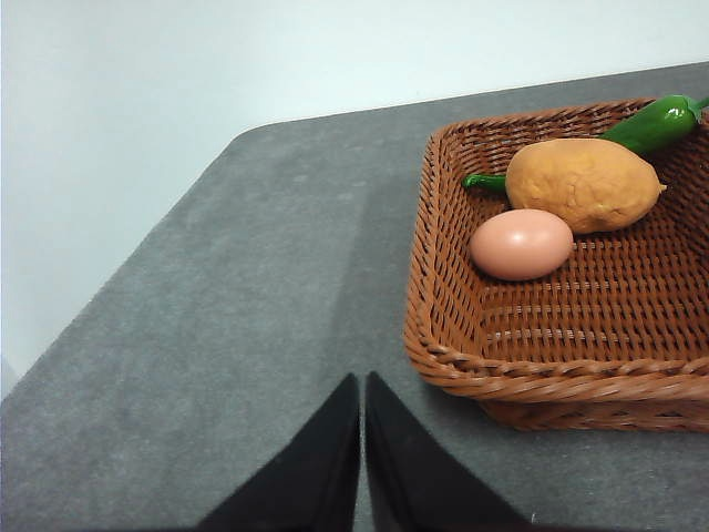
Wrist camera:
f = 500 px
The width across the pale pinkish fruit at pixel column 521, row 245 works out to 0.060 m.
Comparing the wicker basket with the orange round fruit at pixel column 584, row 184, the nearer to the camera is the wicker basket.
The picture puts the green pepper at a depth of 0.343 m.
